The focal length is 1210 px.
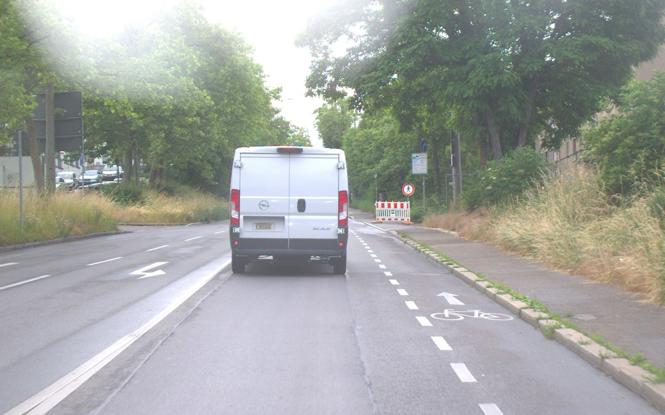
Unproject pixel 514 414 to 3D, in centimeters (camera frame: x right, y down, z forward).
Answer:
(124, 139, 820)

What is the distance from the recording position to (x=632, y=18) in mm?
36005

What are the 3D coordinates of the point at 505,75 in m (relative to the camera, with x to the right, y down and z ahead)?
(5.17, -3.91, 36.12)

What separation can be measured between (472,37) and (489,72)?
6.64 feet

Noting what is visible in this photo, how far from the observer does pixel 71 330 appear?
1276 cm

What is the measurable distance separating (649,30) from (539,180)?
29.2 feet

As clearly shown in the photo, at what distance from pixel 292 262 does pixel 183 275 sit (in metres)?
1.89

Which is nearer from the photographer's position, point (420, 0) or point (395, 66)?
point (395, 66)

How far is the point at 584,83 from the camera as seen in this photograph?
126ft

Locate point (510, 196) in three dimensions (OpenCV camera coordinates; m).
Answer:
(4.75, -0.30, 32.27)

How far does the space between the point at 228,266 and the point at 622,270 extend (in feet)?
25.8

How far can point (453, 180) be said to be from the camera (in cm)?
5950

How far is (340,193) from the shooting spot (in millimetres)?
19958

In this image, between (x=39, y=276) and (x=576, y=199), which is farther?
(x=576, y=199)

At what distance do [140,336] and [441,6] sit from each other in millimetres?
26440

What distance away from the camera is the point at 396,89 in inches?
1674

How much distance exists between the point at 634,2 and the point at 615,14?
1.25 m

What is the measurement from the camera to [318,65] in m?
41.0

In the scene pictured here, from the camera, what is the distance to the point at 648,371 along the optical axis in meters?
9.39

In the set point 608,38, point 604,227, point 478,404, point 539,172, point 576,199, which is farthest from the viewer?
point 608,38

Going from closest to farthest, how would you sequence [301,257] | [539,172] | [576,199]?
1. [301,257]
2. [576,199]
3. [539,172]

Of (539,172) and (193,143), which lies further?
(193,143)

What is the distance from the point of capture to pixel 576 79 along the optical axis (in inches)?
1498
